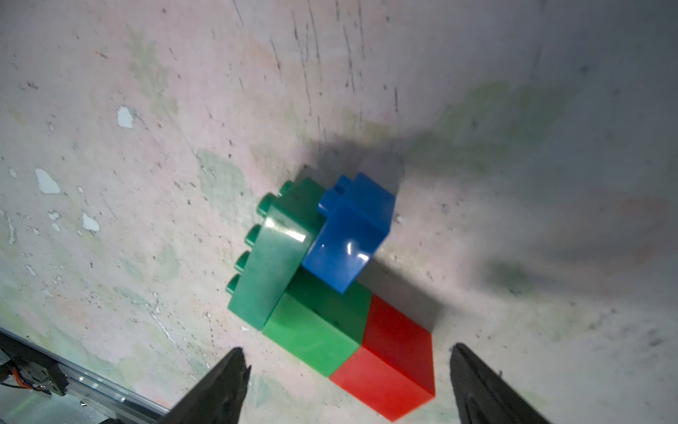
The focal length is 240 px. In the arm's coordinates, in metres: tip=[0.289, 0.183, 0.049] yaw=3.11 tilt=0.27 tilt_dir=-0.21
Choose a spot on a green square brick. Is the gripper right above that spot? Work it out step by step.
Green square brick: pixel (316, 323)
Spot straight below the gripper: (351, 328)
Offset right in the picture ≈ -0.015 m
Offset up in the picture ≈ 0.004 m
Picture right, in the arm's axes = (cos(yaw), sin(yaw)) = (cos(3.11), sin(3.11)) = (-1.000, 0.032)
Picture up, in the arm's axes = (-sin(yaw), cos(yaw)) = (-0.032, -1.000)
Move = offset right × picture right + offset up × picture up = -0.015 × (-1.000, 0.032) + 0.004 × (-0.032, -1.000) = (0.015, -0.004) m
Target = tip + move = (0.289, 0.183) + (0.015, -0.004) = (0.304, 0.179) m
Length of the move = √(0.015² + (-0.004)²) = 0.016 m
Lined up (within 0.02 m)? 0.016 < 0.02, so yes
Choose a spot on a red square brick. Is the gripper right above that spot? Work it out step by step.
Red square brick: pixel (387, 376)
Spot straight below the gripper: (351, 328)
Offset right in the picture ≈ 0.018 m
Offset up in the picture ≈ -0.019 m
Picture right, in the arm's axes = (cos(yaw), sin(yaw)) = (cos(3.11), sin(3.11)) = (-1.000, 0.032)
Picture up, in the arm's axes = (-sin(yaw), cos(yaw)) = (-0.032, -1.000)
Move = offset right × picture right + offset up × picture up = 0.018 × (-1.000, 0.032) + (-0.019) × (-0.032, -1.000) = (-0.017, 0.020) m
Target = tip + move = (0.289, 0.183) + (-0.017, 0.020) = (0.272, 0.203) m
Length of the move = √((-0.017)² + 0.020²) = 0.026 m
Lined up (within 0.02 m)? 0.026 ≥ 0.02, so no
